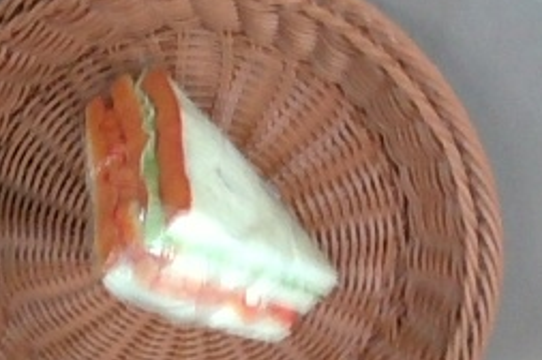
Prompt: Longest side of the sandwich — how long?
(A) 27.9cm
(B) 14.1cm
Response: B

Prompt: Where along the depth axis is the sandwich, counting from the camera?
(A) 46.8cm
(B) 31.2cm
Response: B

